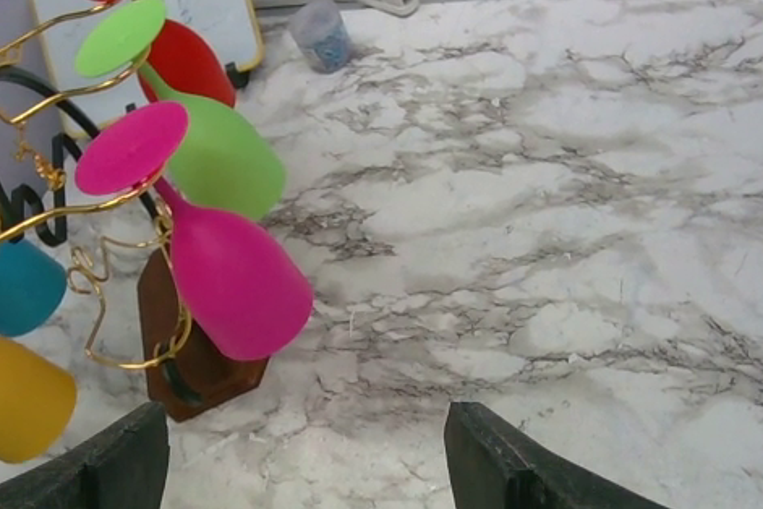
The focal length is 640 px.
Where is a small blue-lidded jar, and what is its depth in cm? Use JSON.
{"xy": [318, 26], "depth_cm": 70.9}
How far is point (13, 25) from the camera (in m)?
0.83
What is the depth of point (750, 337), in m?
0.44
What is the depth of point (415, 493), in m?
0.48
